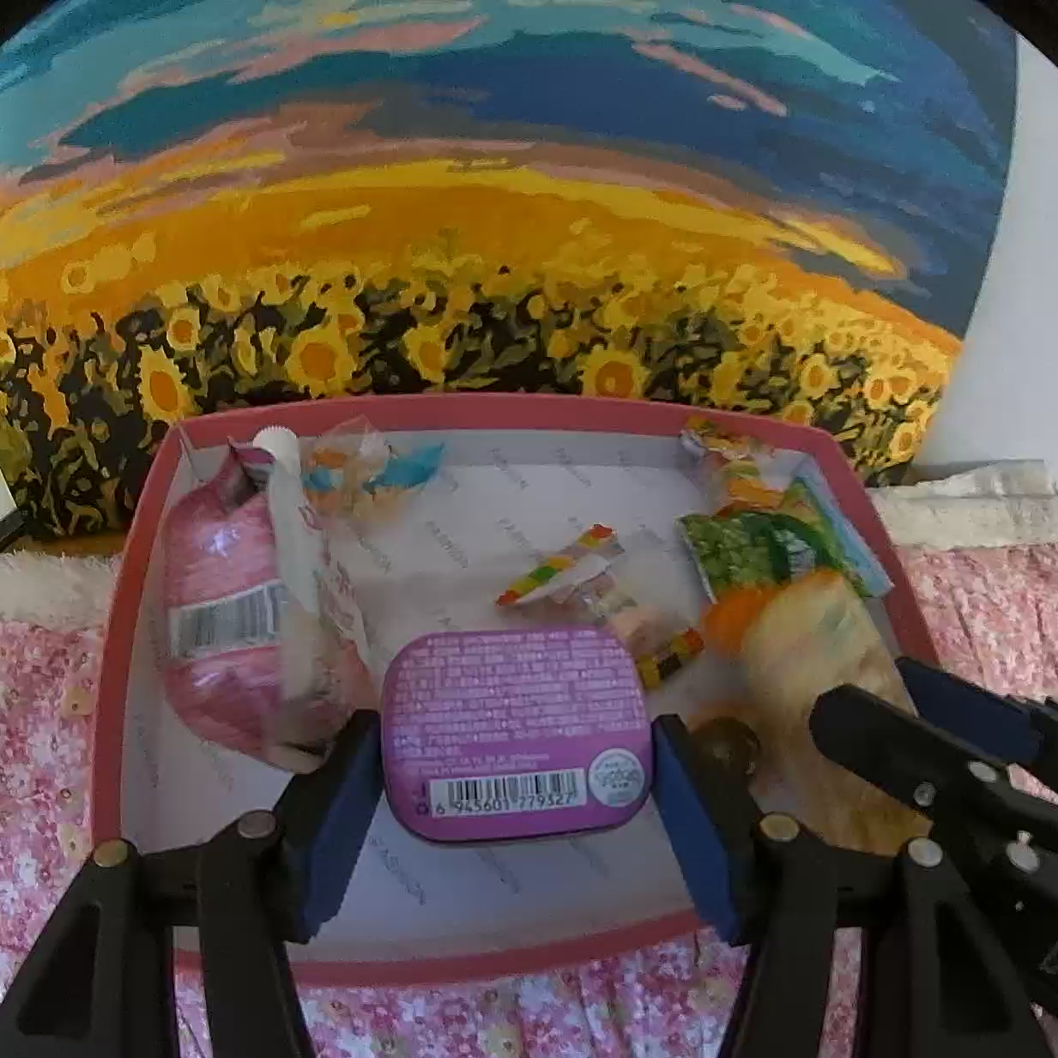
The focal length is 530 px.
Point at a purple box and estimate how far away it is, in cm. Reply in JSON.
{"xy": [509, 734], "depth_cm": 10.5}
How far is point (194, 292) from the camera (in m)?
0.132
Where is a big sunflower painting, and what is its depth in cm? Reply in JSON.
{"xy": [194, 207], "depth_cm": 11.1}
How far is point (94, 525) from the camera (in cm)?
18.1
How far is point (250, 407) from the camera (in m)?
0.168
